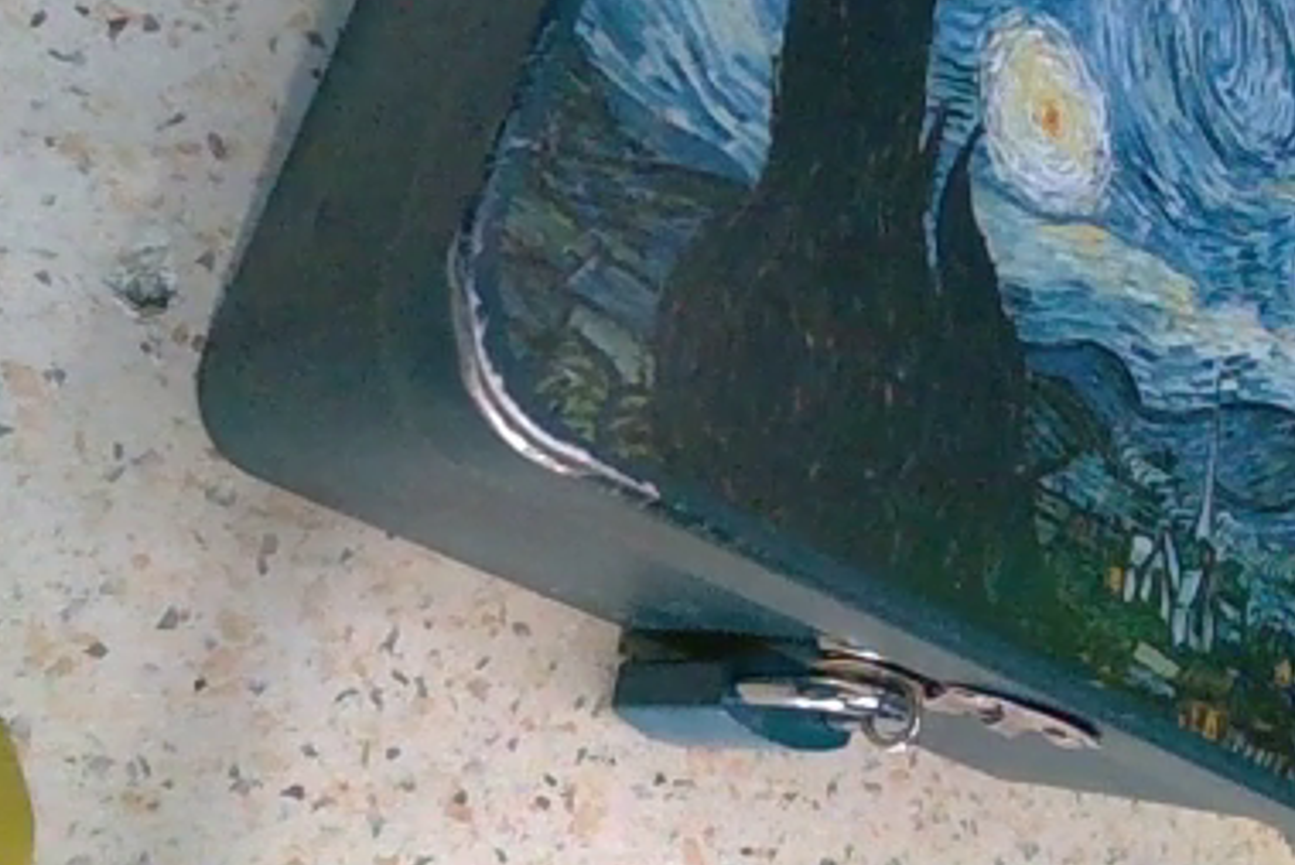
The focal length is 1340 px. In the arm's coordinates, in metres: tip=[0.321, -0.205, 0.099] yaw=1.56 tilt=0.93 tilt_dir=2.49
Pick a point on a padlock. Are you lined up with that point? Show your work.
Padlock: at (746, 688)
Going straight down, the gripper lands at: (231, 708)
Gap right in the image: about 0.057 m
Gap up in the image: about 0.002 m
Image right, in the arm's axes = (cos(yaw), sin(yaw)) = (cos(1.56), sin(1.56)) = (0.011, 1.000)
Image up, in the arm's axes = (-sin(yaw), cos(yaw)) = (-1.000, 0.011)
Move = gap right * image right + gap up * image up = 0.057 * (0.011, 1.000) + 0.002 * (-1.000, 0.011) = (-0.001, 0.057) m
Goal = tip + move = (0.321, -0.205) + (-0.001, 0.057) = (0.320, -0.148) m
Distance to move = sqrt((-0.001)^2 + 0.057^2) = 0.057 m
Lined up (within 0.02 m)? 0.057 >= 0.02, so no
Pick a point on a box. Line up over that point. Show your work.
Box: at (931, 162)
Going straight down, the gripper lands at: (231, 708)
Gap right in the image: about 0.041 m
Gap up in the image: about 0.057 m
Image right, in the arm's axes = (cos(yaw), sin(yaw)) = (cos(1.56), sin(1.56)) = (0.011, 1.000)
Image up, in the arm's axes = (-sin(yaw), cos(yaw)) = (-1.000, 0.011)
Move = gap right * image right + gap up * image up = 0.041 * (0.011, 1.000) + 0.057 * (-1.000, 0.011) = (-0.057, 0.042) m
Goal = tip + move = (0.321, -0.205) + (-0.057, 0.042) = (0.264, -0.163) m
Distance to move = sqrt((-0.057)^2 + 0.042^2) = 0.071 m
Lined up before moving (within 0.02 m)? 0.071 >= 0.02, so no
